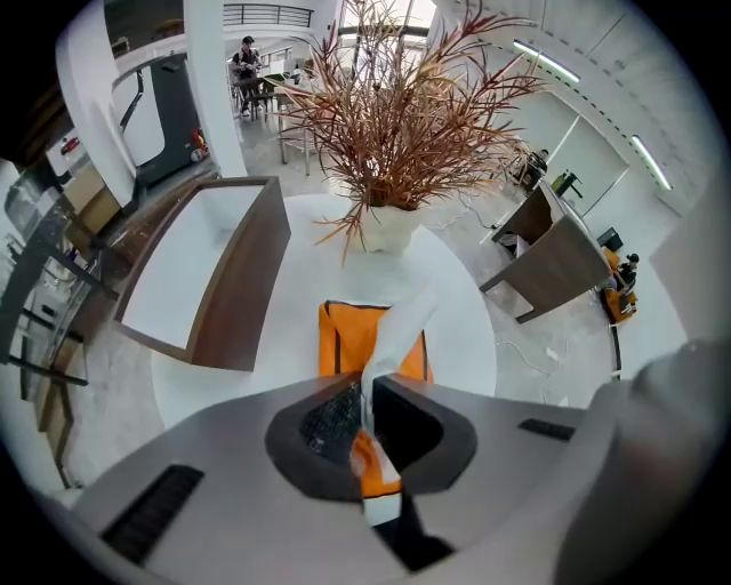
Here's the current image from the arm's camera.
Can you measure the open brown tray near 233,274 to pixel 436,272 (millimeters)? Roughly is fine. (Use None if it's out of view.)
259 millimeters.
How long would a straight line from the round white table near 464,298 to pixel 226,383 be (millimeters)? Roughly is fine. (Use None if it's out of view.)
334 millimeters.
